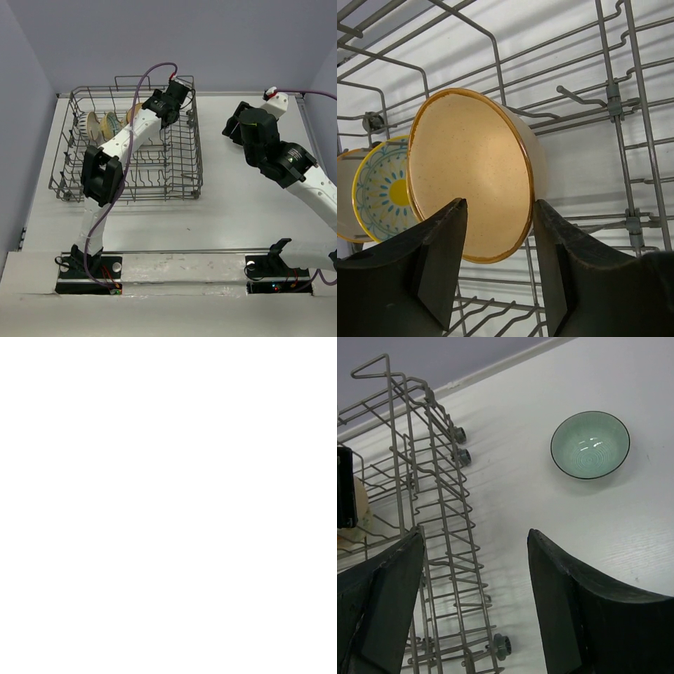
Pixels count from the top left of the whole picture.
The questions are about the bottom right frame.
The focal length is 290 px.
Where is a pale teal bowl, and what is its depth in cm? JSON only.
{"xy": [591, 445], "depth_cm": 47.0}
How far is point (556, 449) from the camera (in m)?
0.454
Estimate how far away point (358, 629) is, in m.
0.074
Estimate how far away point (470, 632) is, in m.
0.434
